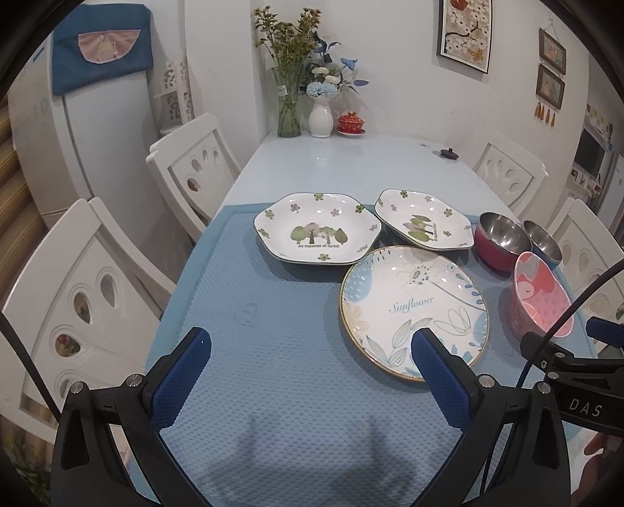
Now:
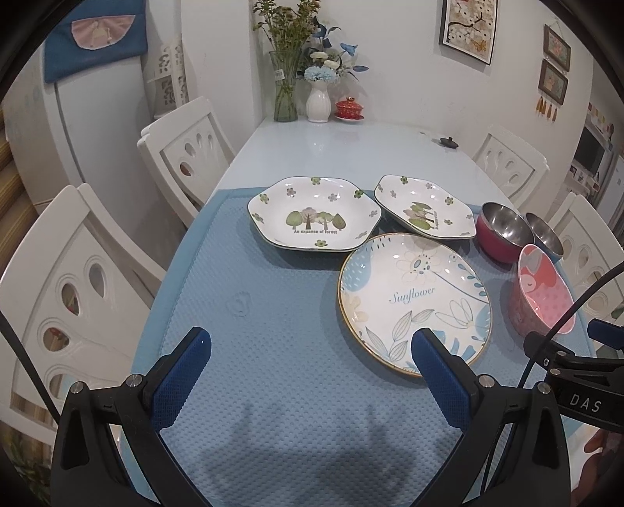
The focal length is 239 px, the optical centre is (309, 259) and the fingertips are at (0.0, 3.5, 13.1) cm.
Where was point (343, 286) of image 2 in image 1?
[345, 296]
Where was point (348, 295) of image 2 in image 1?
[349, 306]
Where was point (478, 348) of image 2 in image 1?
[475, 354]
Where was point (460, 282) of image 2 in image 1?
[457, 291]
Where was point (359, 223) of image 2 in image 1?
[360, 237]
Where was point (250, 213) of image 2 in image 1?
[256, 229]
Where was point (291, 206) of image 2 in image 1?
[295, 222]
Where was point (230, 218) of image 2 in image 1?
[237, 233]
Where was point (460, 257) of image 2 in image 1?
[458, 267]
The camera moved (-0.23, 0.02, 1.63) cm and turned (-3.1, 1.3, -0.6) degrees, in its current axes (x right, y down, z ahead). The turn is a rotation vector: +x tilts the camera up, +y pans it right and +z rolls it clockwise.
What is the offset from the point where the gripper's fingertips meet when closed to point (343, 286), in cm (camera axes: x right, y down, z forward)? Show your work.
In image 1: (345, 296)
Lens distortion: small
Without the rotation = (345, 296) rotated by (3.1, -1.3, 0.6) degrees = (339, 283)
Shift in x = 339 − 343 = -4 px, too small to triangulate
Estimated depth ≈ 24.8 cm
Right of the camera = (x − centre x) × depth / focal length = (343 − 309) × 24.8 / 239 = 3.5 cm
Down from the camera = (y − centre y) × depth / focal length = (286 − 259) × 24.8 / 239 = 2.8 cm
Offset = (right, down, depth) − fingertips = (3.5, 2.8, 24.8) − (0.0, 3.5, 13.1) = (3.5, -0.7, 11.7) cm
Would the fingertips close on that exact spot? no
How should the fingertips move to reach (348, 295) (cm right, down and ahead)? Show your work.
In image 1: (349, 306)
Lens distortion: small
Without the rotation = (349, 306) rotated by (3.1, -1.3, 0.6) degrees = (343, 293)
Shift in x = 343 − 348 = -5 px, too small to triangulate
Estimated depth ≈ 24.8 cm
Right of the camera ≈ 4.1 cm
Down from the camera ≈ 3.9 cm
Offset = (right, down, depth) − fingertips = (4.1, 3.9, 24.8) − (0.0, 3.5, 13.1) = (4.1, 0.4, 11.7) cm
Would the fingertips close on that exact spot? no
